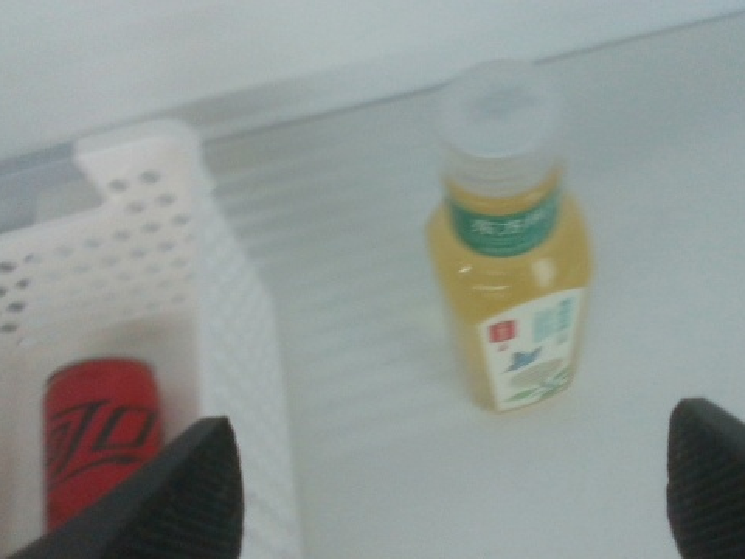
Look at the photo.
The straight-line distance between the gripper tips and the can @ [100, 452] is 267 mm.
